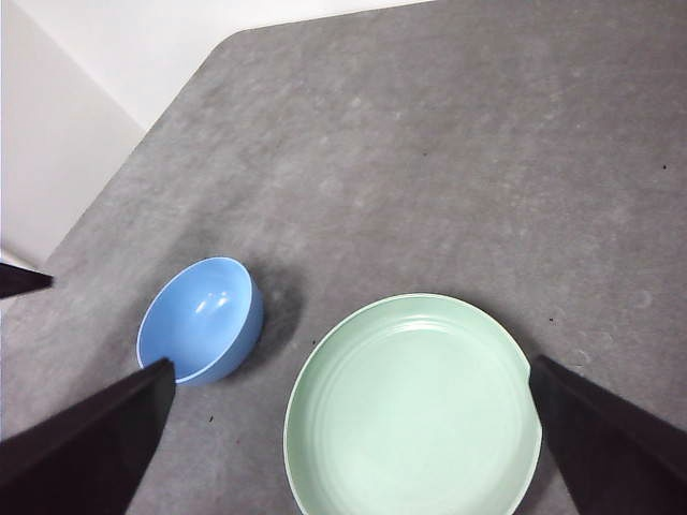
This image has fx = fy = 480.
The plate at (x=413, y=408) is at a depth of 38.6 centimeters.
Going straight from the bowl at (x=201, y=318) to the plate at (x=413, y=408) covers 27.5 centimeters.
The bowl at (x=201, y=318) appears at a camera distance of 54.5 centimeters.
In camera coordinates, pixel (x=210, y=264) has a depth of 53.2 centimeters.
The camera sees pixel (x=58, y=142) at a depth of 140.0 centimeters.
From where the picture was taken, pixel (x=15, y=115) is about 130.3 centimeters away.
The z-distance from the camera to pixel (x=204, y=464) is 44.2 centimeters.
